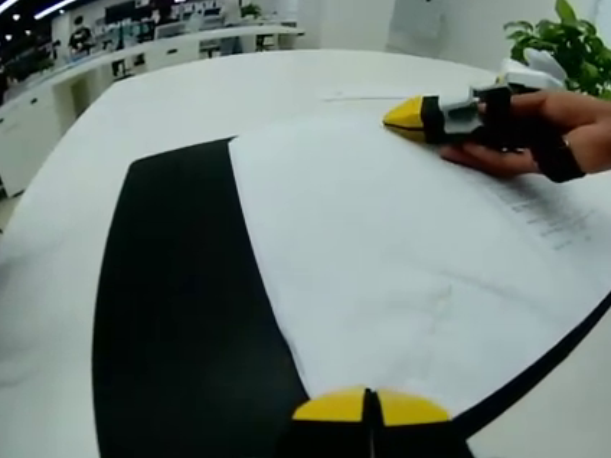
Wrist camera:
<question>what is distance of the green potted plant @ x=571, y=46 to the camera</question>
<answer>It's roughly 18.7 inches from the lens.</answer>
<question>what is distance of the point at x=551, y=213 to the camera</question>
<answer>It's roughly 8.1 inches from the lens.</answer>
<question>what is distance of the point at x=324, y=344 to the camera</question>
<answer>It's roughly 5.3 inches from the lens.</answer>
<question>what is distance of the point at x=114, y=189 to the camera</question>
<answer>It's roughly 9.8 inches from the lens.</answer>
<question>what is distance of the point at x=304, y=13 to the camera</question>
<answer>It's roughly 97.5 inches from the lens.</answer>
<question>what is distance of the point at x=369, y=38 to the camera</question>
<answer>It's roughly 99.3 inches from the lens.</answer>
